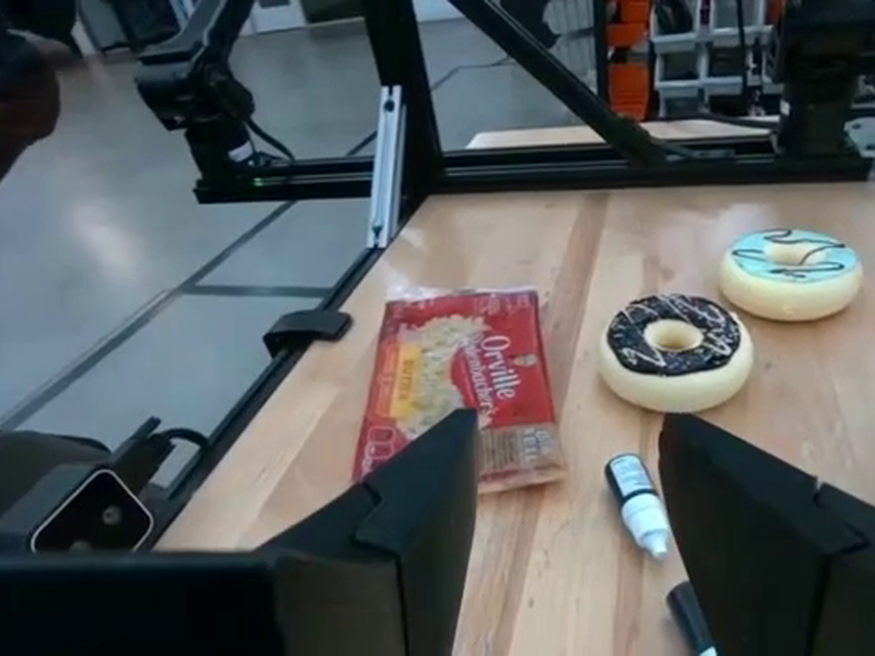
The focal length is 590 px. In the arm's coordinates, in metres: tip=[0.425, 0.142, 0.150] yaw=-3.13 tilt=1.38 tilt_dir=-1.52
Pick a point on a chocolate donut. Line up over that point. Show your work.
Chocolate donut: at (675, 350)
Where the gripper would land: below the image
Gap right in the image: about 0.060 m
Gap up in the image: about 0.175 m
Image right, in the arm's axes = (cos(yaw), sin(yaw)) = (cos(-3.13), sin(-3.13)) = (-1.000, -0.012)
Image up, in the arm's axes = (-sin(yaw), cos(yaw)) = (0.012, -1.000)
Move = gap right * image right + gap up * image up = 0.060 * (-1.000, -0.012) + 0.175 * (0.012, -1.000) = (-0.058, -0.176) m
New position = tip + move = (0.425, 0.142) + (-0.058, -0.176) = (0.367, -0.034) m
Length of the move = sqrt((-0.058)^2 + (-0.176)^2) = 0.185 m
Lined up before the move (within 0.02 m)? 0.185 >= 0.02, so no
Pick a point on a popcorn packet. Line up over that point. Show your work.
Popcorn packet: at (454, 381)
Where the gripper would land: below the image
Gap right in the image: about -0.062 m
Gap up in the image: about 0.188 m
Image right, in the arm's axes = (cos(yaw), sin(yaw)) = (cos(-3.13), sin(-3.13)) = (-1.000, -0.012)
Image up, in the arm's axes = (-sin(yaw), cos(yaw)) = (0.012, -1.000)
Move = gap right * image right + gap up * image up = -0.062 * (-1.000, -0.012) + 0.188 * (0.012, -1.000) = (0.064, -0.187) m
New position = tip + move = (0.425, 0.142) + (0.064, -0.187) = (0.489, -0.045) m
Length of the move = sqrt(0.064^2 + (-0.187)^2) = 0.198 m
Lined up before the move (within 0.02 m)? 0.198 >= 0.02, so no
